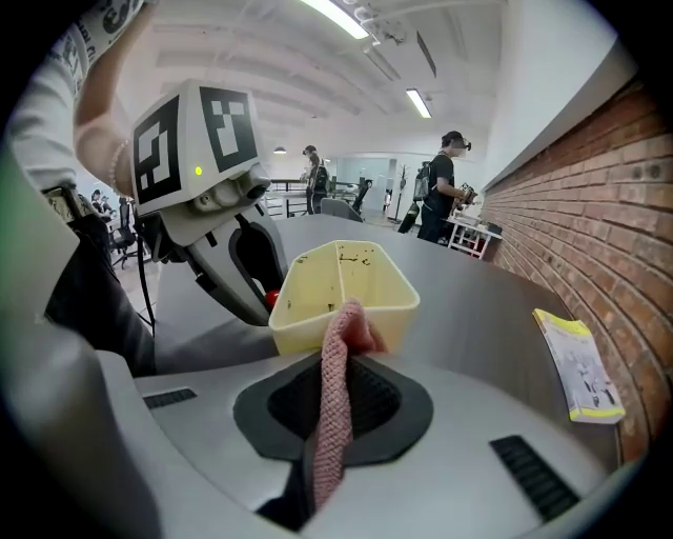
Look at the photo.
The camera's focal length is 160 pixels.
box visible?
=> Yes.
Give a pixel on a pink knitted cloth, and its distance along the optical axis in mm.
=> column 334, row 399, 71 millimeters
